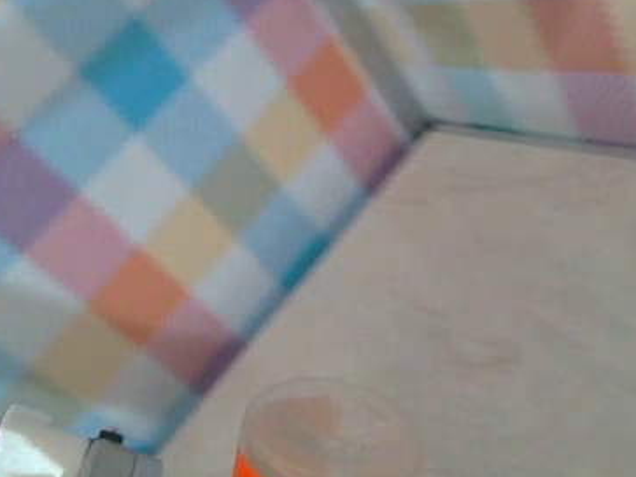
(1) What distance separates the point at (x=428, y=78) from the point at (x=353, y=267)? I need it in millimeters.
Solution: 262 mm
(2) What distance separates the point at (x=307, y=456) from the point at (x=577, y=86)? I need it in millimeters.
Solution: 598 mm
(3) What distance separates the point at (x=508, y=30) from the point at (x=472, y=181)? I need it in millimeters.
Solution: 168 mm
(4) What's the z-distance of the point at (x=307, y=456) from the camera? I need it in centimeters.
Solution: 20 cm
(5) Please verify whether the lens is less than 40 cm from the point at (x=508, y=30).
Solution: No
